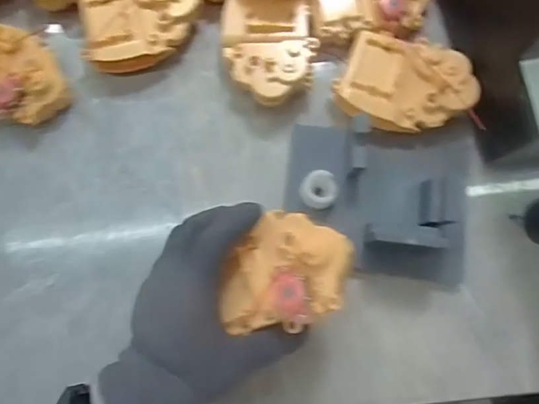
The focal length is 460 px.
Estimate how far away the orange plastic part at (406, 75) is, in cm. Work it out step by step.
Opposite edges: (343, 74), (478, 101)
Actual size ≈ 10.6 cm
Size in pixels = sqrt((478 - 343)^2 + (101 - 74)^2) = 138 px
Distance = focal length * actual size / size in pixels = 460 * 10.6 / 138 = 35.3 cm
